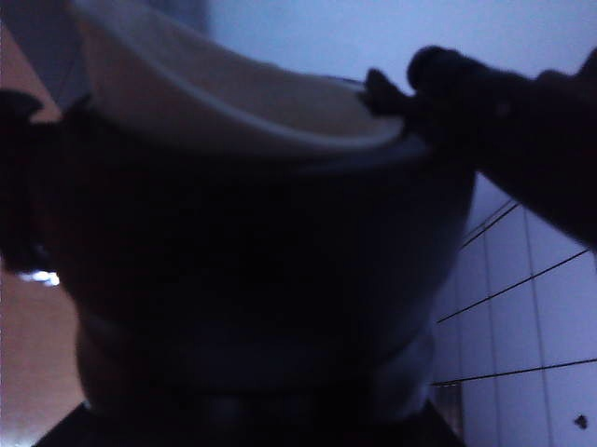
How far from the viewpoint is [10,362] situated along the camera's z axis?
52.2cm

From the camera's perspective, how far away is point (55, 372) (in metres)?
0.647

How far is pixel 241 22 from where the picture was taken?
206.1 cm

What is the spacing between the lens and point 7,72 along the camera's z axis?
452 millimetres

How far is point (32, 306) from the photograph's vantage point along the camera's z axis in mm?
557

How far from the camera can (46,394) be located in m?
0.625

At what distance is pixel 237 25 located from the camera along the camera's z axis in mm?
2073

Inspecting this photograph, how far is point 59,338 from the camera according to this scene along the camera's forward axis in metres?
0.643

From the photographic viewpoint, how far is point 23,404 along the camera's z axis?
0.563 meters
